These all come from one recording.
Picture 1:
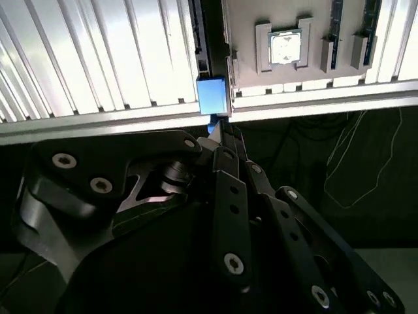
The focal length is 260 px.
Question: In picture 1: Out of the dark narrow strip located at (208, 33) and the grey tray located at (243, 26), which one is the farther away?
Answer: the grey tray

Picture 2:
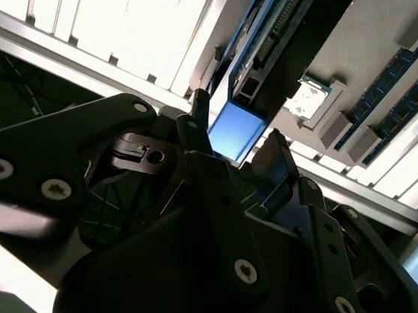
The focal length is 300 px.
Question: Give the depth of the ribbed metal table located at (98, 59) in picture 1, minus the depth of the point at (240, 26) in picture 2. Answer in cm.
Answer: 10.0 centimetres

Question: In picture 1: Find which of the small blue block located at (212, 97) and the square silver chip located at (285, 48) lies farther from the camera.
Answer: the square silver chip

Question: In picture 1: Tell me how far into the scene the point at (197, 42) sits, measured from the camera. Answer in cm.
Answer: 17.5 centimetres

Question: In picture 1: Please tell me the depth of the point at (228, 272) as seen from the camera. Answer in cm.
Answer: 6.2 centimetres

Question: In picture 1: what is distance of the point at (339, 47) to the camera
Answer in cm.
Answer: 30.5 centimetres

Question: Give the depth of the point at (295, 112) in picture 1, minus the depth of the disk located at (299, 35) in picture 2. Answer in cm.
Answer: 24.3 centimetres

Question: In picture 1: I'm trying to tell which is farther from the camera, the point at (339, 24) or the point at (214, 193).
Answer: the point at (339, 24)

